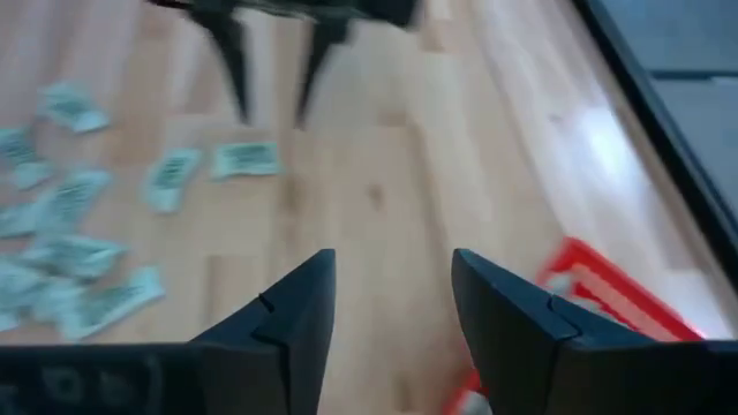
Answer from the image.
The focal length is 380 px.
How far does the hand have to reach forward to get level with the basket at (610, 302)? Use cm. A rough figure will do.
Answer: 11
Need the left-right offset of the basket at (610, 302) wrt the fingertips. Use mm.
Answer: 146 to the right
